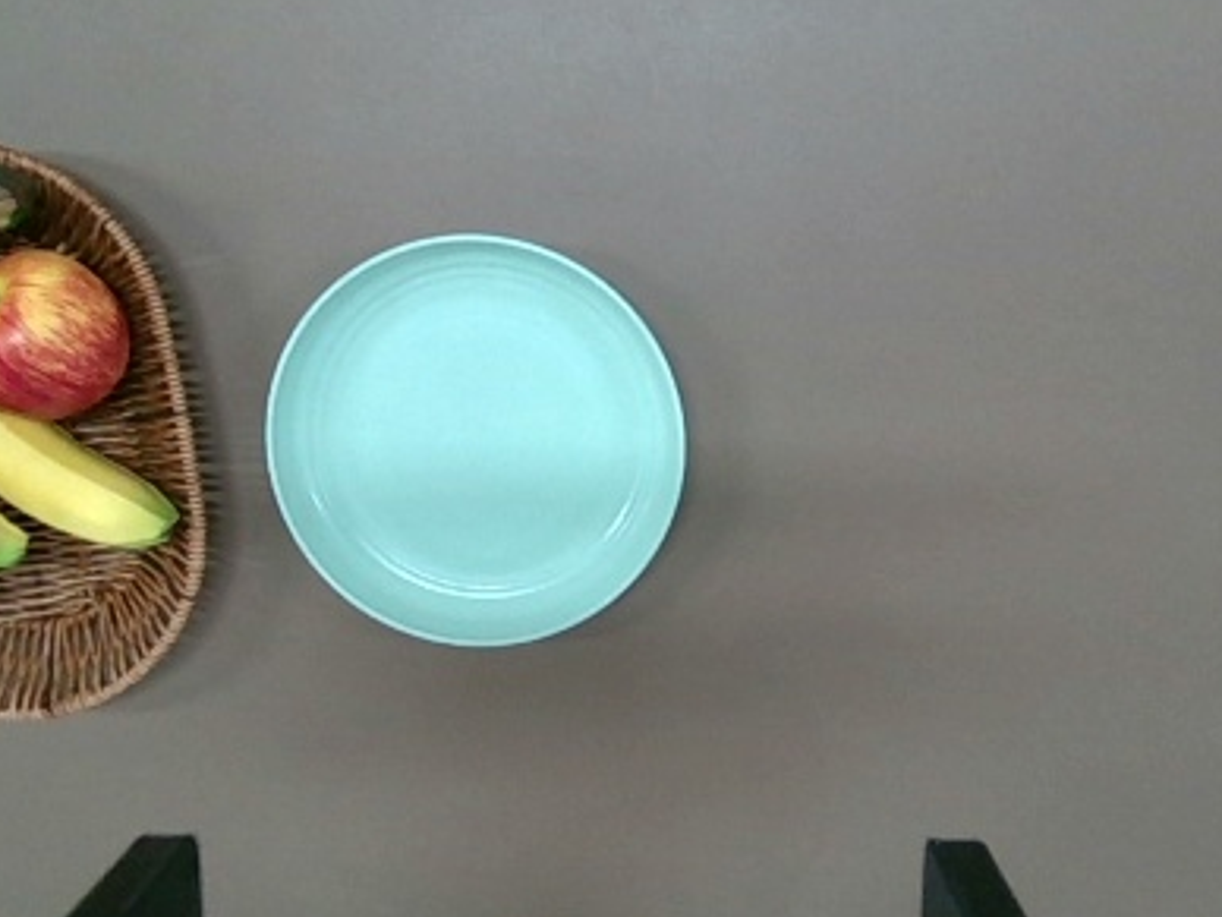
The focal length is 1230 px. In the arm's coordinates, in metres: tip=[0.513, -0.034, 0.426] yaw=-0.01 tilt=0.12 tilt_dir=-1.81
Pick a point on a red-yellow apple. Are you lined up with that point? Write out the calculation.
Red-yellow apple: at (36, 329)
Going straight down, the gripper lands at: (645, 356)
Offset right in the picture: about -0.261 m
Offset up in the picture: about 0.023 m
Picture right, in the arm's axes = (cos(yaw), sin(yaw)) = (cos(-0.01), sin(-0.01)) = (1.000, -0.010)
Picture up, in the arm's axes = (-sin(yaw), cos(yaw)) = (0.010, 1.000)
Move = offset right * picture right + offset up * picture up = -0.261 * (1.000, -0.010) + 0.023 * (0.010, 1.000) = (-0.261, 0.026) m
New position = tip + move = (0.513, -0.034) + (-0.261, 0.026) = (0.252, -0.008) m
Length of the move = sqrt((-0.261)^2 + 0.026^2) = 0.262 m
Lined up (within 0.02 m)? 0.262 >= 0.02, so no
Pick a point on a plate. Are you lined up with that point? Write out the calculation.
Plate: at (477, 404)
Going straight down, the gripper lands at: (645, 356)
Offset right in the picture: about -0.082 m
Offset up in the picture: about -0.025 m
Picture right, in the arm's axes = (cos(yaw), sin(yaw)) = (cos(-0.01), sin(-0.01)) = (1.000, -0.010)
Picture up, in the arm's axes = (-sin(yaw), cos(yaw)) = (0.010, 1.000)
Move = offset right * picture right + offset up * picture up = -0.082 * (1.000, -0.010) + (-0.025) * (0.010, 1.000) = (-0.082, -0.024) m
New position = tip + move = (0.513, -0.034) + (-0.082, -0.024) = (0.431, -0.058) m
Length of the move = sqrt((-0.082)^2 + (-0.024)^2) = 0.085 m
Lined up (within 0.02 m)? 0.085 >= 0.02, so no
